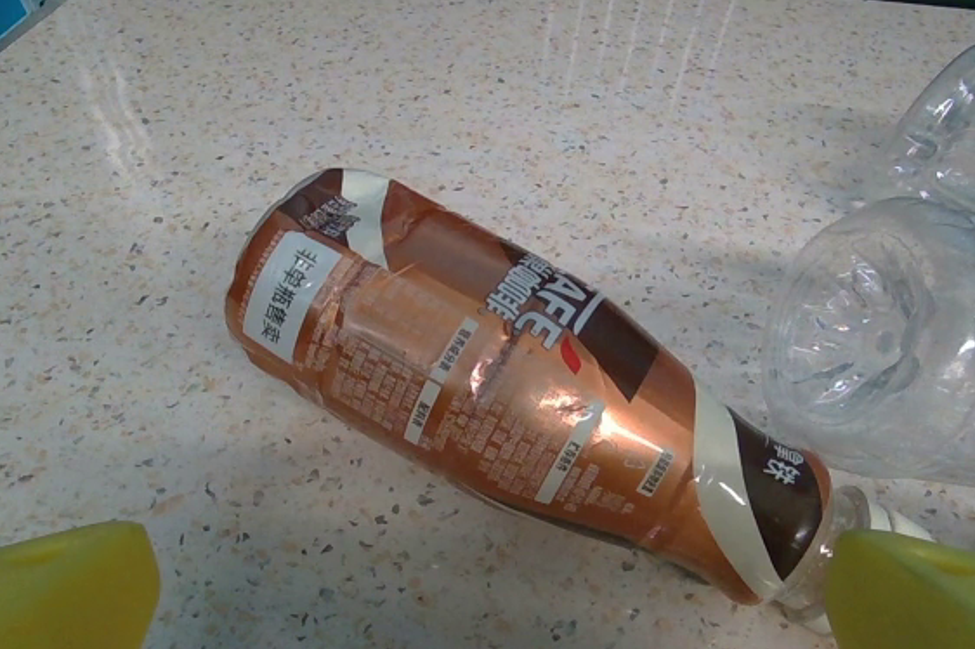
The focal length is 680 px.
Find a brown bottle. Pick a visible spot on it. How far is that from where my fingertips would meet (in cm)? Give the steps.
Where the fingertips would meet: at (487, 563), depth ≈ 9.3 cm
Brown bottle: at (497, 377), depth ≈ 13.7 cm
Ahead = object depth − fingertip depth = 13.7 − 9.3 = 4.4 cm
Right of the fingertips ≈ 0.2 cm
Down from the fingertips ≈ -2.2 cm
Straight-line distance = √(ahead² + right² + down²) = √(4.4² + 0.2² + (-2.2)²) = 4.9 cm
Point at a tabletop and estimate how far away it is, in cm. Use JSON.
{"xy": [151, 108], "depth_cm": 28.8}
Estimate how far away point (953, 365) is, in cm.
12.7
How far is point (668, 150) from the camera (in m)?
0.284
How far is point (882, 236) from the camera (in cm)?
14.6
